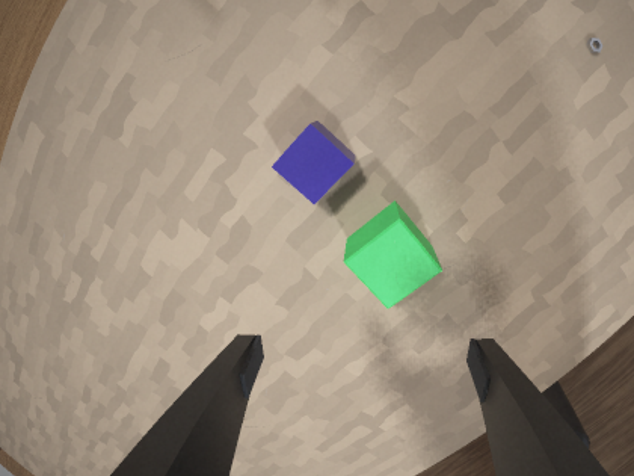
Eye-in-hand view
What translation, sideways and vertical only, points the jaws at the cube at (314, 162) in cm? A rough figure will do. 3 cm left and 3 cm up.
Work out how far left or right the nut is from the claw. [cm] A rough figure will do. 15 cm right.
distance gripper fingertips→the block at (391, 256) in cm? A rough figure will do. 12 cm.
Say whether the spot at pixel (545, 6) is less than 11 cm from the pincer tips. No.
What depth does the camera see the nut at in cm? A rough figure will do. 19 cm.
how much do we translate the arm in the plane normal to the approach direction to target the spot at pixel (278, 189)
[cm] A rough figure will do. 6 cm left and 1 cm up.
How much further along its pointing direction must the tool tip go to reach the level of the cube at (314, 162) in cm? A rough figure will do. 13 cm.
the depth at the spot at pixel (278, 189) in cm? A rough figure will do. 24 cm.
